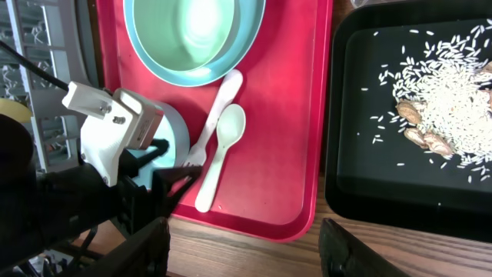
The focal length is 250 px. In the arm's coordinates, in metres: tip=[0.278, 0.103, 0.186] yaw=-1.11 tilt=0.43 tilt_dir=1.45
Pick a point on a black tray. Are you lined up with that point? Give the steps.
Black tray: pixel (416, 196)
Going straight down, the gripper lands at: (307, 138)
Error right in the image ≈ 0.108 m
Error up in the image ≈ -0.050 m
Image right, in the arm's axes = (cos(yaw), sin(yaw)) = (cos(-1.11), sin(-1.11)) = (0.445, -0.896)
Image up, in the arm's axes = (-sin(yaw), cos(yaw)) = (0.896, 0.445)
Move = error right · image right + error up · image up = 0.108 · (0.445, -0.896) + (-0.050) · (0.896, 0.445) = (0.003, -0.119) m
Goal = tip + move = (0.278, 0.103) + (0.003, -0.119) = (0.281, -0.016) m
Length of the move = √(0.003² + (-0.119)²) = 0.119 m
Lined up (within 0.02 m)? 0.119 ≥ 0.02, so no
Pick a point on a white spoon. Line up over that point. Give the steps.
White spoon: pixel (231, 124)
Going straight down, the gripper lands at: (307, 138)
Error right in the image ≈ -0.087 m
Error up in the image ≈ 0.011 m
Image right, in the arm's axes = (cos(yaw), sin(yaw)) = (cos(-1.11), sin(-1.11)) = (0.445, -0.896)
Image up, in the arm's axes = (-sin(yaw), cos(yaw)) = (0.896, 0.445)
Move = error right · image right + error up · image up = -0.087 · (0.445, -0.896) + 0.011 · (0.896, 0.445) = (-0.029, 0.083) m
Goal = tip + move = (0.278, 0.103) + (-0.029, 0.083) = (0.249, 0.186) m
Length of the move = √((-0.029)² + 0.083²) = 0.088 m
Lined up before moving (within 0.02 m)? 0.088 ≥ 0.02, so no
